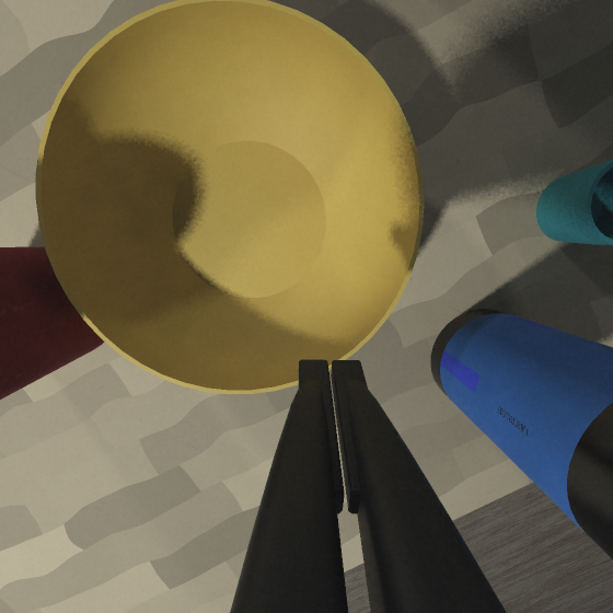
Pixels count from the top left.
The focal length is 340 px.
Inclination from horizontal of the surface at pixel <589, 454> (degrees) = 90
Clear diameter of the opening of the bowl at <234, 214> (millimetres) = 158
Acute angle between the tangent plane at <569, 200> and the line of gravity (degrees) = 3
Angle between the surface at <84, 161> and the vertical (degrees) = 20
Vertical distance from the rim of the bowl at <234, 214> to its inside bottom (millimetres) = 53
